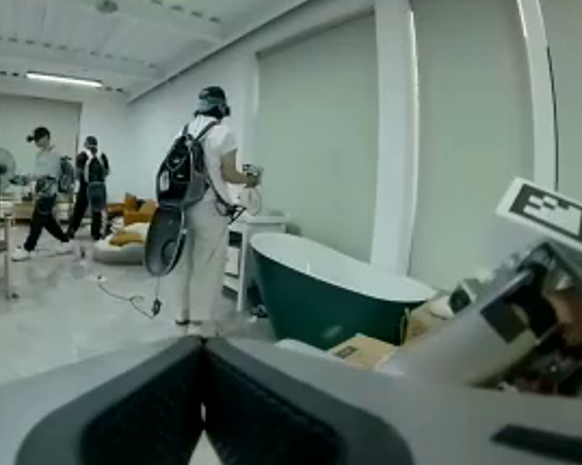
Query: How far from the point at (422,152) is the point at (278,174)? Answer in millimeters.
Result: Approx. 1464 mm.
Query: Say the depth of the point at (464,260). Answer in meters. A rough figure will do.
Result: Approx. 2.24 m.
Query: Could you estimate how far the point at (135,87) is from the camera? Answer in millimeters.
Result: Approx. 4415 mm.
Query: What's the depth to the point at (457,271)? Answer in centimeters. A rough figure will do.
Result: Approx. 228 cm.
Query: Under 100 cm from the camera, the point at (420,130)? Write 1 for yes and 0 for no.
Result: 0
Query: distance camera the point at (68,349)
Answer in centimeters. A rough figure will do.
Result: Approx. 157 cm.
